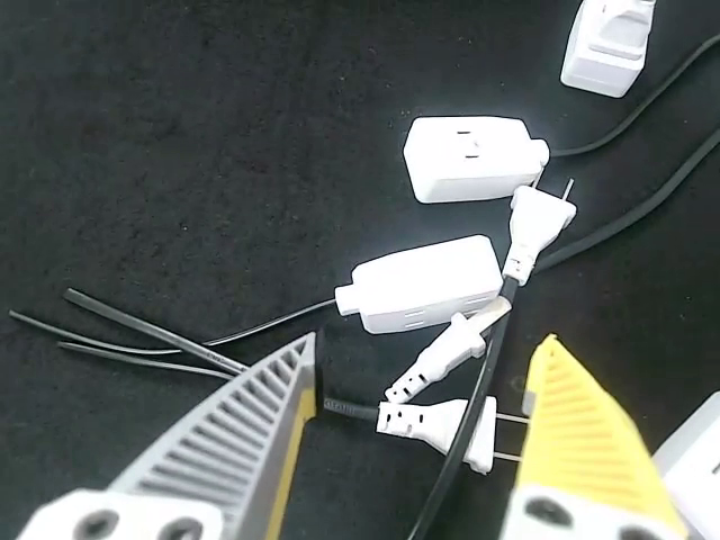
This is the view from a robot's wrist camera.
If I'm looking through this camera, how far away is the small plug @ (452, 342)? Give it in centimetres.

approximately 17.5 cm

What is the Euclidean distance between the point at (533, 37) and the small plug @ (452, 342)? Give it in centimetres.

approximately 16.2 cm

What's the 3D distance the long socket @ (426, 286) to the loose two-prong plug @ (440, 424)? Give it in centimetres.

approximately 4.6 cm

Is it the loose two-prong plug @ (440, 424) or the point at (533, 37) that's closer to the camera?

the loose two-prong plug @ (440, 424)

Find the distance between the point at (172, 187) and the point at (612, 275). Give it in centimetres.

approximately 18.2 cm

